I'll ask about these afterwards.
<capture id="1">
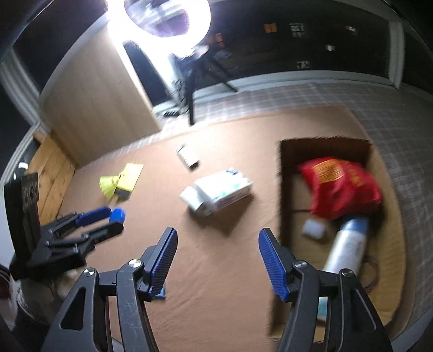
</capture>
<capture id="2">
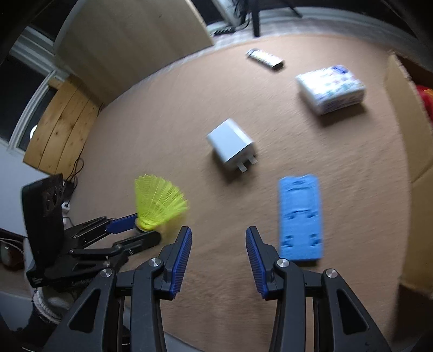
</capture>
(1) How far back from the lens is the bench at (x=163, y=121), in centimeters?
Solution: approximately 26.8cm
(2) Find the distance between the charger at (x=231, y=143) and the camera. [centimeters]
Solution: approximately 15.8cm
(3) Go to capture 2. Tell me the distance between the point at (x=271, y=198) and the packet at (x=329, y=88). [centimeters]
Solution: approximately 13.1cm
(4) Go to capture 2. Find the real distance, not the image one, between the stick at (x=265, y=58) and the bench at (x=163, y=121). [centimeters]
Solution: approximately 20.4cm
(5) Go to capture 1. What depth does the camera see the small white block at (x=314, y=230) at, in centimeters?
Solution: approximately 19.7cm
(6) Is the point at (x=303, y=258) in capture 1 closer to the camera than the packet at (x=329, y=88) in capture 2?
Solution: no
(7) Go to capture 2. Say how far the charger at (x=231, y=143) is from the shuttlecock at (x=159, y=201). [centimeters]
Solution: approximately 9.9cm
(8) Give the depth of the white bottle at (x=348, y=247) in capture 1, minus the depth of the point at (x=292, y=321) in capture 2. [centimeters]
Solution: 10.8cm
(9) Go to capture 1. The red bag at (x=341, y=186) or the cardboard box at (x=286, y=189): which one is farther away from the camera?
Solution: the cardboard box
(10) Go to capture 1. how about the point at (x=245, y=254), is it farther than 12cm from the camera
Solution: yes
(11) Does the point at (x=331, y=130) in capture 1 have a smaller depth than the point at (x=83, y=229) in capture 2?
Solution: no
